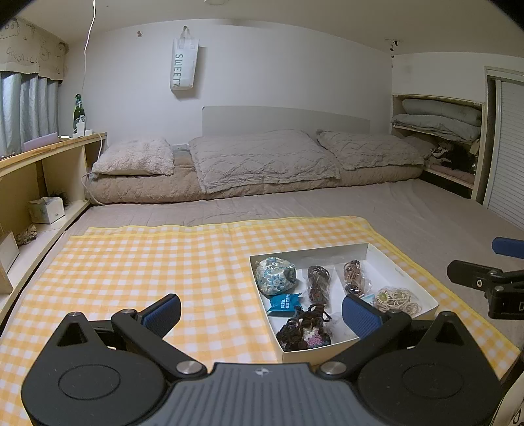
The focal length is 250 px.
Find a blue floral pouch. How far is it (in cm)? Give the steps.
Pixel: (275, 275)
Edges: (255, 281), (296, 268)
Size in the image = √((296 − 255)² + (281 − 268)²) = 43 px
True size ≈ 8.5 cm
Distance = focal length × true size / size in the image = 250 × 8.5 / 43 = 49.4 cm
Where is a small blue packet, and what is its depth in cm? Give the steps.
Pixel: (282, 303)
Edges: (270, 306), (301, 304)
Size in the image = √((301 − 270)² + (306 − 304)²) = 31 px
True size ≈ 5.8 cm
Distance = focal length × true size / size in the image = 250 × 5.8 / 31 = 46.8 cm
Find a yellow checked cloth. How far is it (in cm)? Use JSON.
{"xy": [147, 262], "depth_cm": 57.6}
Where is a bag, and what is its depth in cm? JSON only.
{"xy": [183, 62], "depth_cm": 96.6}
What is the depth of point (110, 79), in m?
0.946
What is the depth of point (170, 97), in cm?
112.0
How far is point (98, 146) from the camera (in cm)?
100.0
